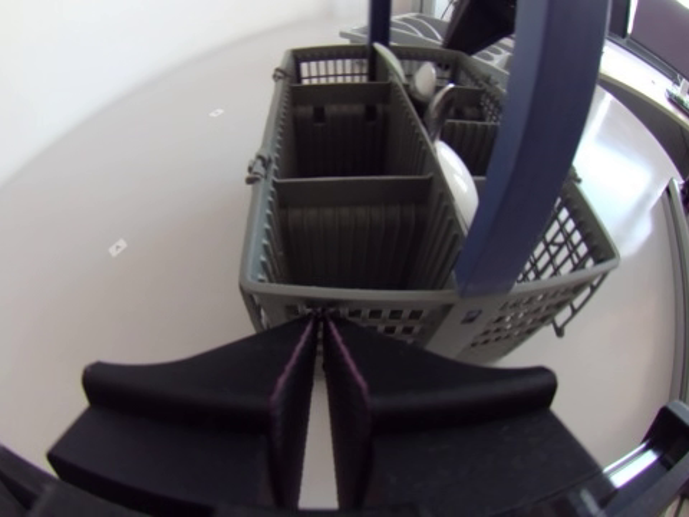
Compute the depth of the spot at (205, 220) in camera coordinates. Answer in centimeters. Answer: That's 26.8 cm.
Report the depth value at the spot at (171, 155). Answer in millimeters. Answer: It's about 328 mm away.
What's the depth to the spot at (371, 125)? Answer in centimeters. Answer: About 22.5 cm.
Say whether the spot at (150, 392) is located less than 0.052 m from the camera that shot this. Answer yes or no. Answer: Yes.
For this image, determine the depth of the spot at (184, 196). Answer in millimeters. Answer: The spot at (184, 196) sits about 287 mm away.
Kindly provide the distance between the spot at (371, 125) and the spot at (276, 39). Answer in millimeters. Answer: Looks like 551 mm.
